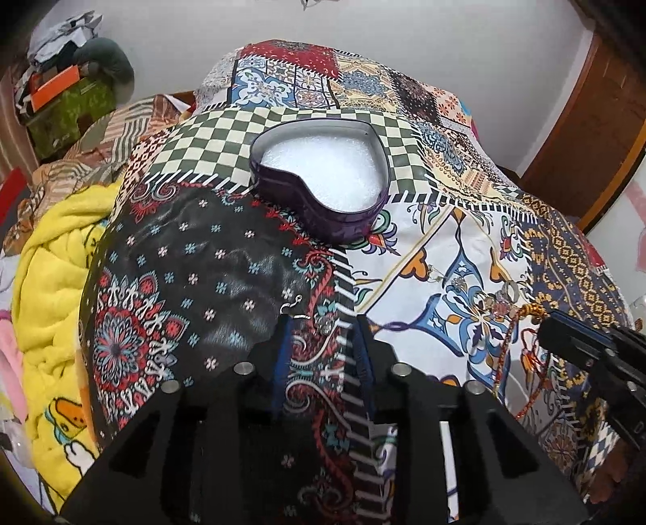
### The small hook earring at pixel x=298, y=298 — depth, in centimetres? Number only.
13.2

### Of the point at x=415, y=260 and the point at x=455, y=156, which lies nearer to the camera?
point at x=415, y=260

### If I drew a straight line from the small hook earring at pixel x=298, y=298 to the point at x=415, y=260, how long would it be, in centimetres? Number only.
8.8

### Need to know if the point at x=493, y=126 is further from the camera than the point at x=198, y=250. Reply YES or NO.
YES

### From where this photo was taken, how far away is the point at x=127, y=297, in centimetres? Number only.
11.4

